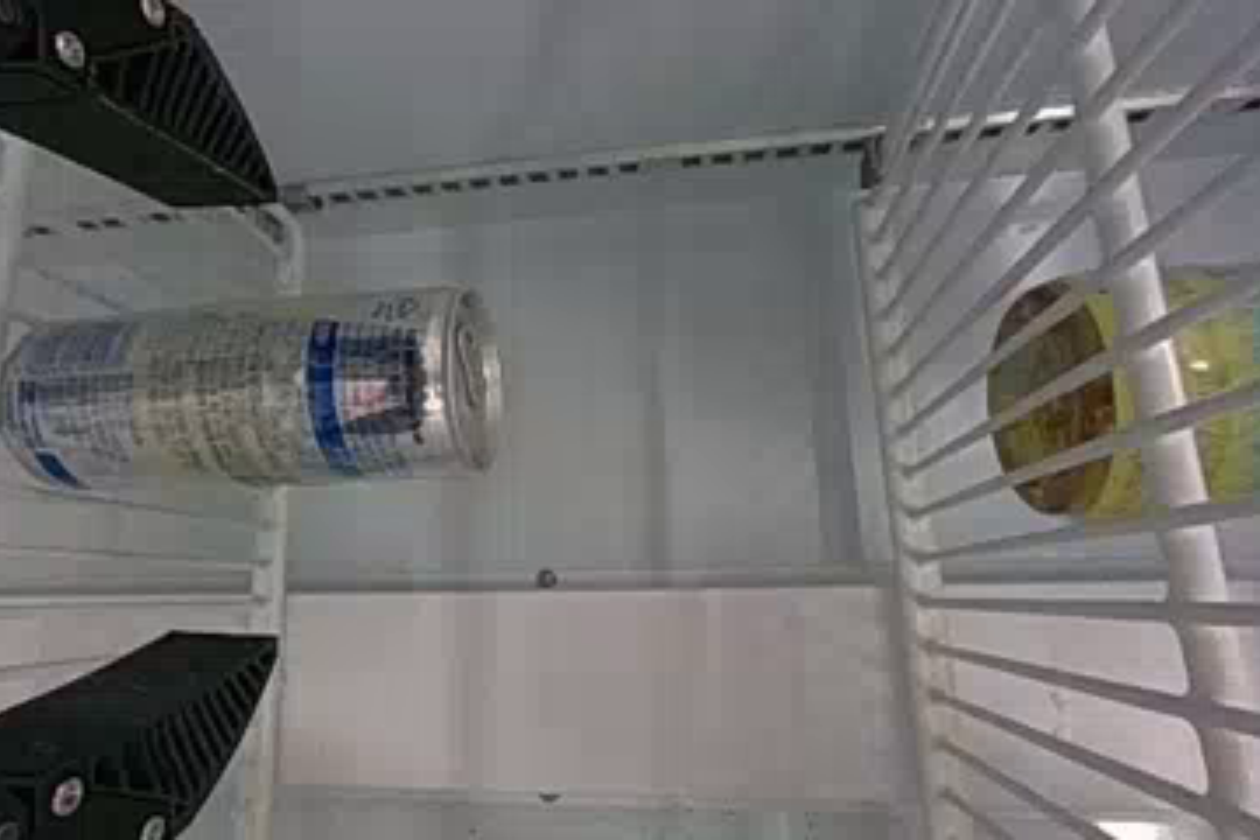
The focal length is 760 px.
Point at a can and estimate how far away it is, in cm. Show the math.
Location: (236, 397)
Opposite edges: (241, 303), (254, 485)
Apparent size = √((254 - 241)² + (485 - 303)²) = 182 px
Actual size ≈ 5.0 cm
Depth = focal length · actual size / apparent size = 760 · 5.0 / 182 = 20.9 cm
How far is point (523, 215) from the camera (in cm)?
38.4
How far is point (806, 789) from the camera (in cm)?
30.1
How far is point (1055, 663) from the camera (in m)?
0.297
